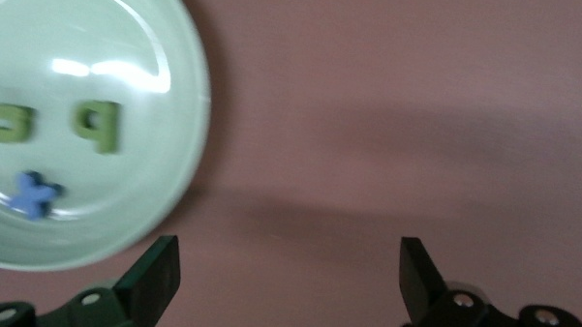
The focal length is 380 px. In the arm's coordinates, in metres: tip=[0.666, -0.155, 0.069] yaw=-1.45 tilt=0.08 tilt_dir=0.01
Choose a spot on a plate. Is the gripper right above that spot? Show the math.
Plate: at (107, 93)
Going straight down, the gripper lands at: (296, 213)
Offset right in the picture ≈ -0.114 m
Offset up in the picture ≈ 0.078 m
Picture right, in the arm's axes = (cos(yaw), sin(yaw)) = (cos(-1.45), sin(-1.45)) = (0.121, -0.993)
Picture up, in the arm's axes = (-sin(yaw), cos(yaw)) = (0.993, 0.121)
Move = offset right * picture right + offset up * picture up = -0.114 * (0.121, -0.993) + 0.078 * (0.993, 0.121) = (0.064, 0.123) m
New position = tip + move = (0.666, -0.155) + (0.064, 0.123) = (0.730, -0.032) m
Length of the move = sqrt(0.064^2 + 0.123^2) = 0.139 m
Lined up (within 0.02 m)? 0.139 >= 0.02, so no
